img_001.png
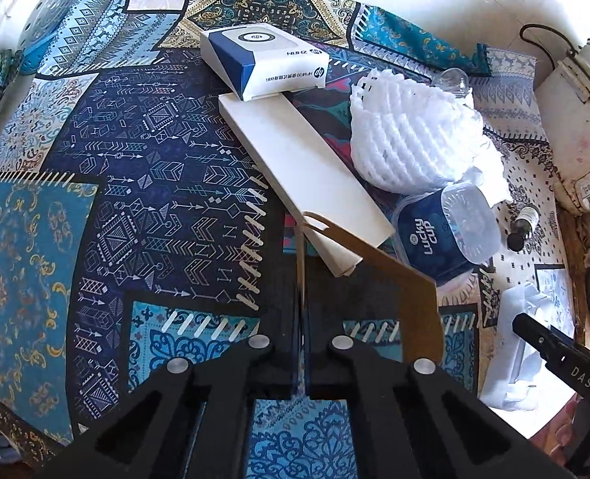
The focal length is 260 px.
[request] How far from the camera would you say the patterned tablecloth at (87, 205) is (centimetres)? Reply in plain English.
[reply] The distance between the camera and the patterned tablecloth at (87, 205) comes out to 14.1 cm.
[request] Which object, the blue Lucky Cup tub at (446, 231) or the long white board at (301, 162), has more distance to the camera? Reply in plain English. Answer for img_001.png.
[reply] Of the blue Lucky Cup tub at (446, 231) and the long white board at (301, 162), the one farther from the camera is the long white board.
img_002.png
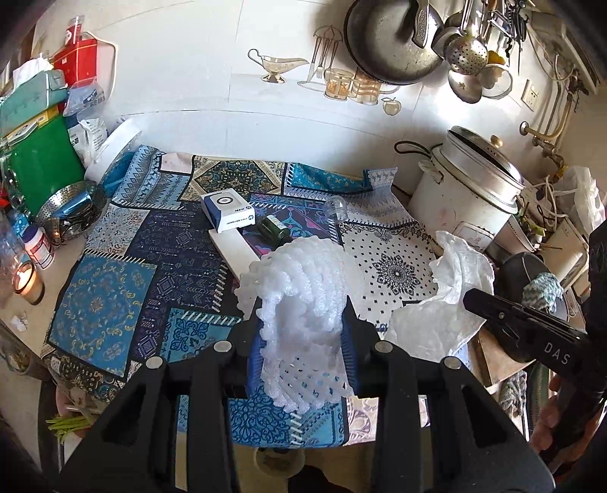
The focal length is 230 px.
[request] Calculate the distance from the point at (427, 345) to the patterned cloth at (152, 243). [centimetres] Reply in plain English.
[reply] The 3D distance between the point at (427, 345) and the patterned cloth at (152, 243) comes to 44.1 cm.
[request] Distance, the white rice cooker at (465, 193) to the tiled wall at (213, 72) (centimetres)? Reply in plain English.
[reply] The 3D distance between the white rice cooker at (465, 193) and the tiled wall at (213, 72) comes to 58.5 cm.
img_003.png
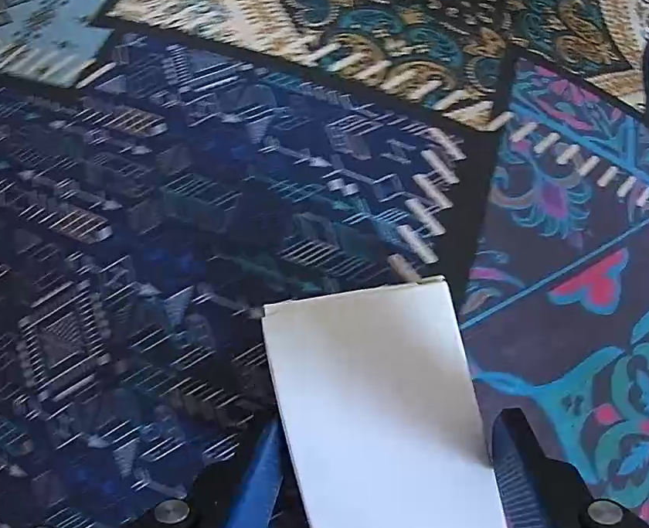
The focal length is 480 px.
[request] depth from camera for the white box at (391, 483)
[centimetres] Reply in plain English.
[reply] The range from the camera to the white box at (391, 483) is 10.3 cm.
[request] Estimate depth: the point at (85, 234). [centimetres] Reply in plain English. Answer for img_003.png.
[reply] Looking through the camera, the point at (85, 234) is about 13.2 cm away.
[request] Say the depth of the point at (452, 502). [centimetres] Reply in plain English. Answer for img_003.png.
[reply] The point at (452, 502) has a depth from the camera of 10.2 cm.
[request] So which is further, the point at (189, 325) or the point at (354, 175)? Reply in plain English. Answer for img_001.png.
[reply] As for the point at (189, 325) and the point at (354, 175), the farther away is the point at (354, 175).
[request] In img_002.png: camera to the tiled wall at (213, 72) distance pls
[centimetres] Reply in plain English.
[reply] Measured from the camera, the tiled wall at (213, 72) is 38.0 cm away.
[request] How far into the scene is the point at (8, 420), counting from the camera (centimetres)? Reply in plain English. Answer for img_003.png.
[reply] In camera coordinates, the point at (8, 420) has a depth of 11.3 cm.
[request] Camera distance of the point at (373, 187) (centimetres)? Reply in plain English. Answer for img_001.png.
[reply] The z-distance from the camera to the point at (373, 187) is 18.3 cm.
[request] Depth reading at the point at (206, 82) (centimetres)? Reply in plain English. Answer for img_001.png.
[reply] Measured from the camera, the point at (206, 82) is 19.7 cm away.
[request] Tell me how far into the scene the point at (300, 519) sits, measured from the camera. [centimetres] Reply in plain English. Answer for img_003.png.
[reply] In camera coordinates, the point at (300, 519) has a depth of 11.4 cm.
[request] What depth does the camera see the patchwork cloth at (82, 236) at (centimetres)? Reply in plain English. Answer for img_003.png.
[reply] Seen from the camera, the patchwork cloth at (82, 236) lies at a depth of 13.2 cm.
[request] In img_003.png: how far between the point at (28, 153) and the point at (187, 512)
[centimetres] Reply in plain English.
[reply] Between the point at (28, 153) and the point at (187, 512), the distance is 13.0 cm.
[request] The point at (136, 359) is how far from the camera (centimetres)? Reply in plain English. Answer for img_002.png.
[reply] The z-distance from the camera to the point at (136, 359) is 22.6 cm.
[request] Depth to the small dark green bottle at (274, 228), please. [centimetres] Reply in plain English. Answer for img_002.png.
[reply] The distance between the lens and the small dark green bottle at (274, 228) is 40.5 cm.
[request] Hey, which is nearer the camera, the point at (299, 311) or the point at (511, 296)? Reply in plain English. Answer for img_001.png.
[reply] Of the point at (299, 311) and the point at (511, 296), nearest the camera position is the point at (299, 311).
